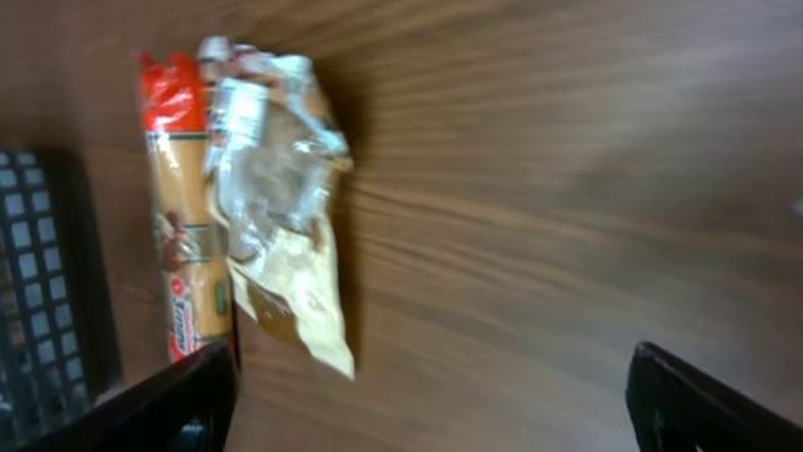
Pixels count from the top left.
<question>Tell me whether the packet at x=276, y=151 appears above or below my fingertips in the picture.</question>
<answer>above</answer>
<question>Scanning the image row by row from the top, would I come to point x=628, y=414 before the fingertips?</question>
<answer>no</answer>
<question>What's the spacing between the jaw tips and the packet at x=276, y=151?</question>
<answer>9.1 inches</answer>
